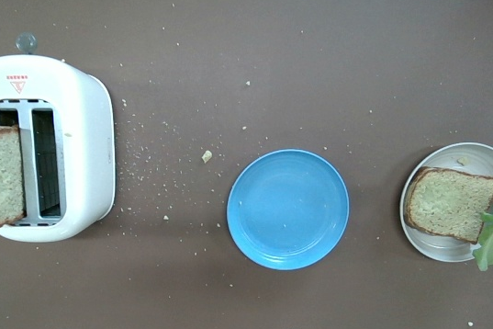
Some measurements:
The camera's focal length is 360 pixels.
Q: Set the gripper width for the blue plate at column 287, row 201: how wide is it? Give it in centimetres. No need to be exact.
A: 20cm
Q: Please compare the toaster at column 59, row 105 and the blue plate at column 287, row 201 and say which is nearer to the camera.
A: The toaster
